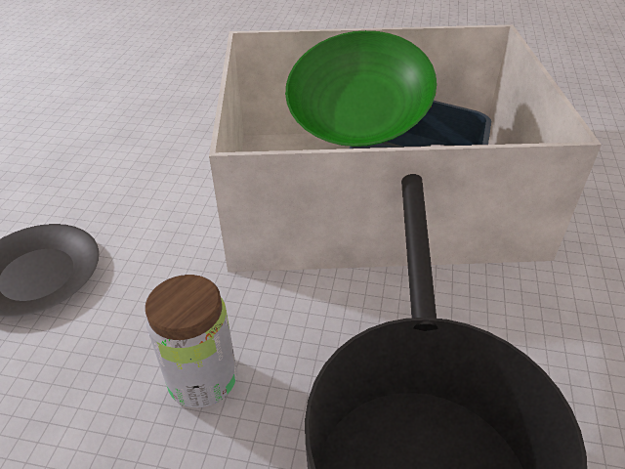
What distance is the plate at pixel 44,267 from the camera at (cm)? 68.0
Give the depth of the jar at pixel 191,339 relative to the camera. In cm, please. 47.4
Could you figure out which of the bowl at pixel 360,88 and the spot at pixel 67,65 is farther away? spot at pixel 67,65
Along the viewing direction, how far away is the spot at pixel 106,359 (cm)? 58.7
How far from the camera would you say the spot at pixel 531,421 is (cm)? 46.8
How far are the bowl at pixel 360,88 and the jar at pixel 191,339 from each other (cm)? 40.9
